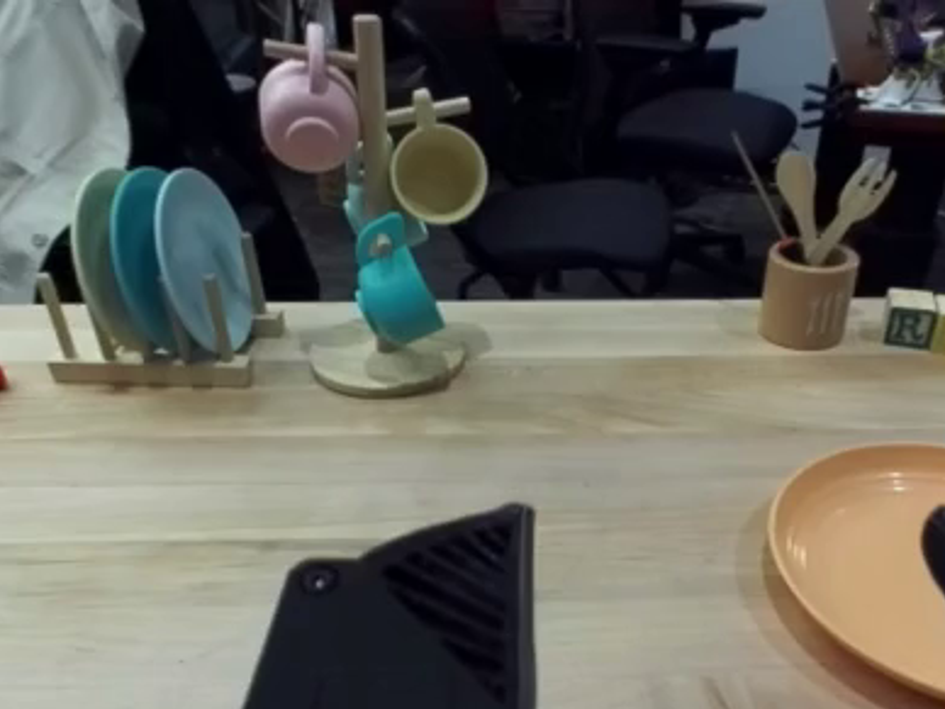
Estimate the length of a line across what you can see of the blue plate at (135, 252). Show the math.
Actual size ~ 9.8 cm
Edge pixels: (136, 169), (144, 334)
Size in the image = sqrt((144 - 136)**2 + (334 - 169)**2) = 165 px
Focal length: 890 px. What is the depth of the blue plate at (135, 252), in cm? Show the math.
Depth = focal length * actual size / size in the image = 890 * 9.8 / 165 = 52.9 cm
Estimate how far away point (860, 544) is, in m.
0.444
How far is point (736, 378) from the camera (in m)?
0.579
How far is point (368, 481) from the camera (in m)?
0.489
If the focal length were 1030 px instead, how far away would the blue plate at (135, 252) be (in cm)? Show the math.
Depth = focal length * actual size / size in the image = 1030 * 9.8 / 165 = 61.2 cm
